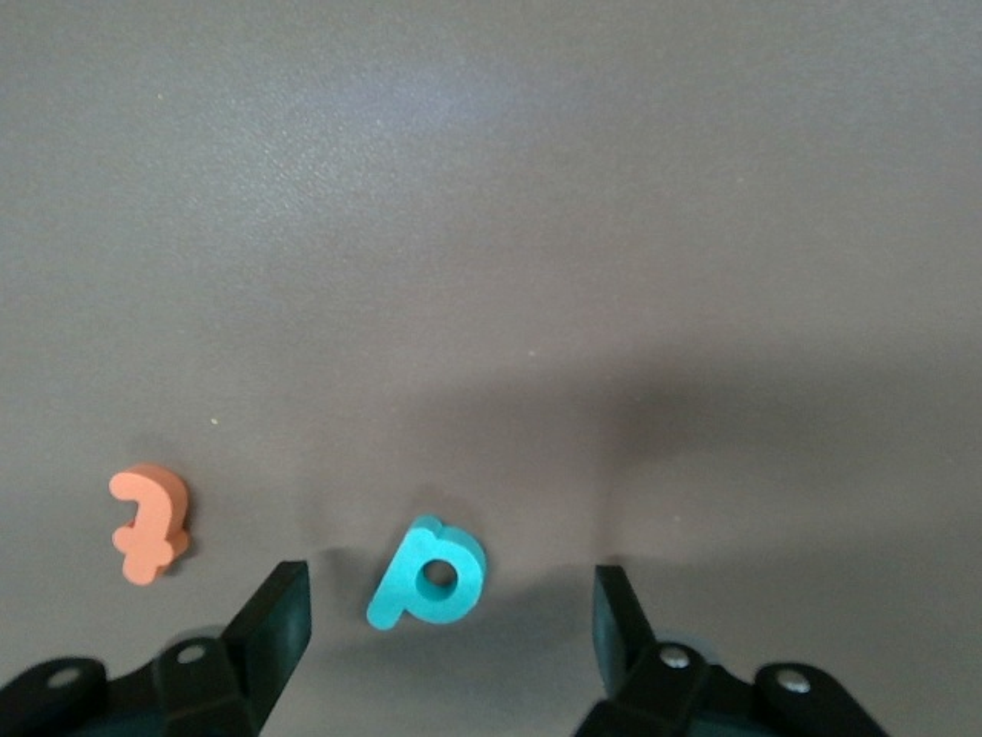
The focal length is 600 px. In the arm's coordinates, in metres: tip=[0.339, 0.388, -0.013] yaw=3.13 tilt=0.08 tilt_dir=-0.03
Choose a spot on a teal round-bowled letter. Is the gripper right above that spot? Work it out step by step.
Teal round-bowled letter: pixel (430, 575)
Where the gripper would land: (455, 587)
Gap right in the picture ≈ -0.007 m
Gap up in the picture ≈ 0.005 m
Picture right, in the arm's axes = (cos(yaw), sin(yaw)) = (cos(3.13), sin(3.13)) = (-1.000, 0.012)
Picture up, in the arm's axes = (-sin(yaw), cos(yaw)) = (-0.012, -1.000)
Move = gap right × picture right + gap up × picture up = -0.007 × (-1.000, 0.012) + 0.005 × (-0.012, -1.000) = (0.007, -0.005) m
Target = tip + move = (0.339, 0.388) + (0.007, -0.005) = (0.346, 0.383) m
Distance to move = √(0.007² + (-0.005)²) = 0.009 m
Lined up (within 0.02 m)? 0.009 < 0.02, so yes
